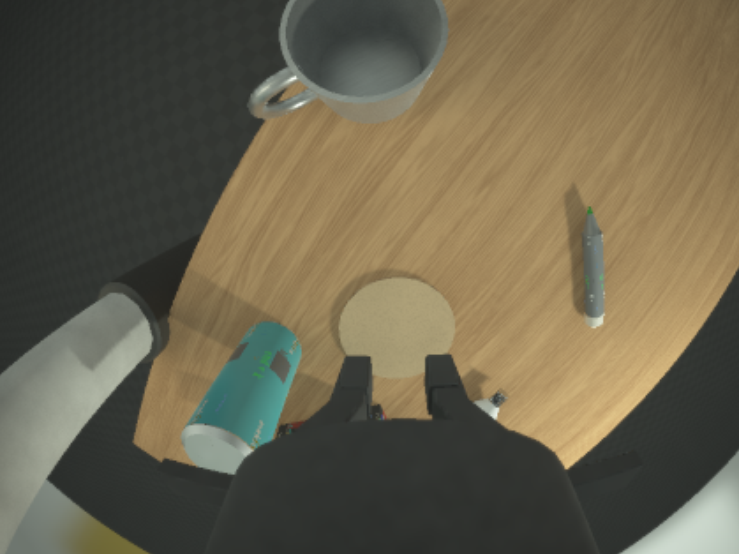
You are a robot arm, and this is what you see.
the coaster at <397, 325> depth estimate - 27 cm
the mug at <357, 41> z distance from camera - 20 cm
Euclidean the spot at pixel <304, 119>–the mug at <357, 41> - 7 cm
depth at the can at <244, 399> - 19 cm
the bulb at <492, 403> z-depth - 28 cm
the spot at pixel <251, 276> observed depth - 27 cm
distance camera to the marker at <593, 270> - 24 cm
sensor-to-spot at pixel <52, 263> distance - 106 cm
